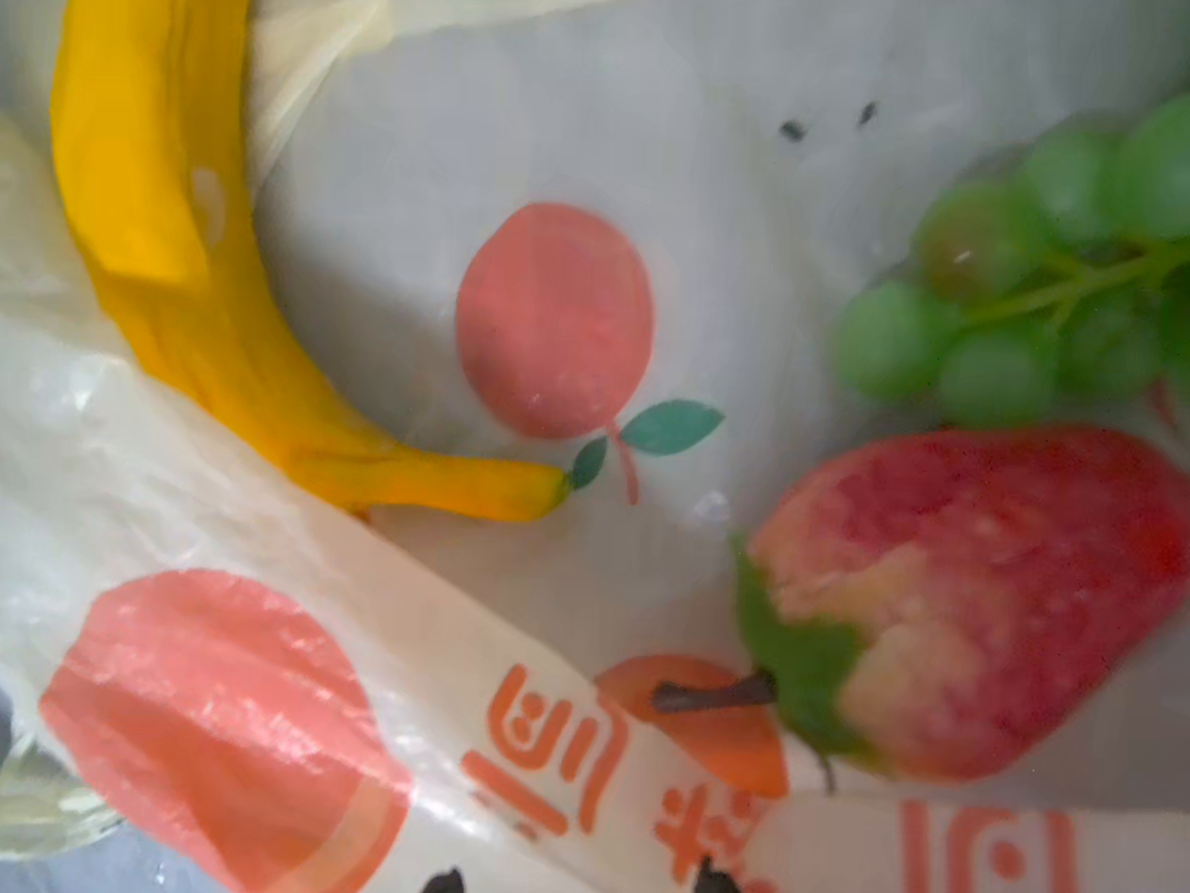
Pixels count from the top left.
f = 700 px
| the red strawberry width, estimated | 2.4 inches |
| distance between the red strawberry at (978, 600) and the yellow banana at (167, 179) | 5.9 inches |
